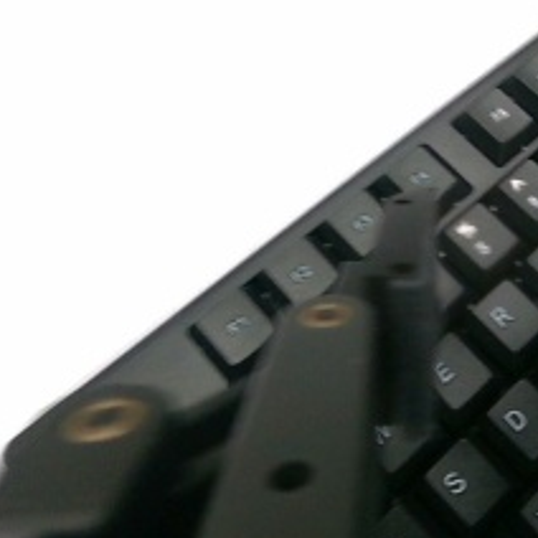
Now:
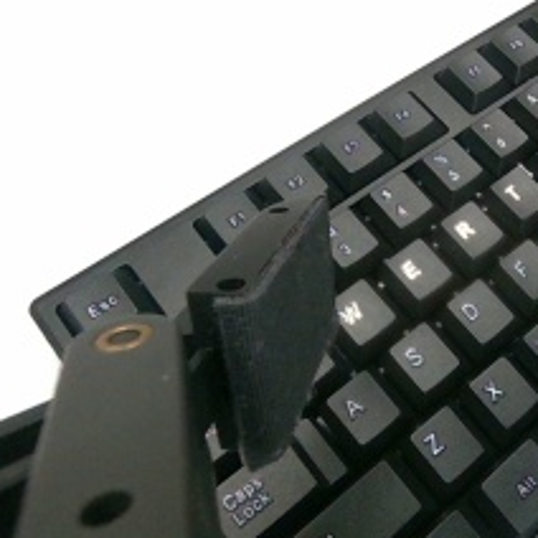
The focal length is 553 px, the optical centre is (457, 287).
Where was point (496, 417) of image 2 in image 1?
out of view
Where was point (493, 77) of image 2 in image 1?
[520, 120]
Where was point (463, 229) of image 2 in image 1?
[499, 317]
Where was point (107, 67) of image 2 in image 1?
[78, 131]
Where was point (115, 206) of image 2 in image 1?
[99, 302]
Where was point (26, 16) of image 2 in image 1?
out of view
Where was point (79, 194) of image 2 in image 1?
[57, 290]
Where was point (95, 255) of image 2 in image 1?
[80, 363]
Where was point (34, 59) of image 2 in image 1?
out of view
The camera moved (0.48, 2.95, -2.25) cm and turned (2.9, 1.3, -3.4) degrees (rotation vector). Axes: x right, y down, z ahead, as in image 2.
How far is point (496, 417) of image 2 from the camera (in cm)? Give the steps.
Same point in image 1: out of view, so can't triangulate
Estimated depth ≈ 13.2 cm
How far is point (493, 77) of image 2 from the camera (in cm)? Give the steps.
Same point in image 1: (520, 120)
Lens distortion: small
Without the rotation = (520, 120) rotated by (-2.9, -1.3, 3.4) degrees = (515, 154)
Shift in y = 154 - 77 = 77 px
Pixels from centre = 154 - 287 = -133 px
Depth = (focal length × move down - pixels from centre × move ahead) / shift = (553 × 2.95 - (-133) × (-2.25)) / 77 = (1631.35 - 299.25) / 77 = 1332.1 / 77 = 17.3 cm
